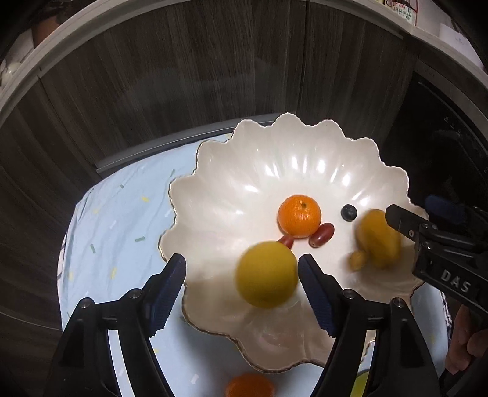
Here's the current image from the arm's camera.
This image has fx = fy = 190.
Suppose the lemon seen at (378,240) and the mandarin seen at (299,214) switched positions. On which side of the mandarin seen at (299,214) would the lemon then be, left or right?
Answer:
left
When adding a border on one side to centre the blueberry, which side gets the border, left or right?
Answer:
right
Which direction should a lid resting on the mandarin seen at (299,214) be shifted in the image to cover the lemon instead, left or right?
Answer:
right
